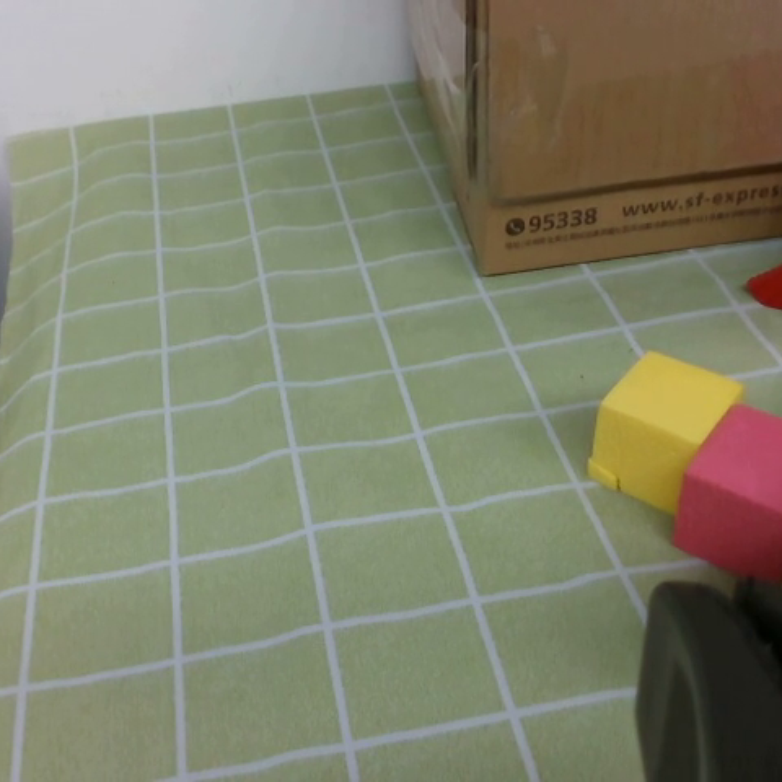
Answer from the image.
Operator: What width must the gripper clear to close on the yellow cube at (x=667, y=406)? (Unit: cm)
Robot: about 3.4 cm
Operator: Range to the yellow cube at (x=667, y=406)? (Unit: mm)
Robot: about 328 mm
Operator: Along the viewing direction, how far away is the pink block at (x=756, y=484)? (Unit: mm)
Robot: about 298 mm
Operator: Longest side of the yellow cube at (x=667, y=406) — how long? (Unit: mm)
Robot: about 50 mm
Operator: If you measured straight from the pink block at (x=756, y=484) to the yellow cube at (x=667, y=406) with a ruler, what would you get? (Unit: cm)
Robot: about 4.1 cm
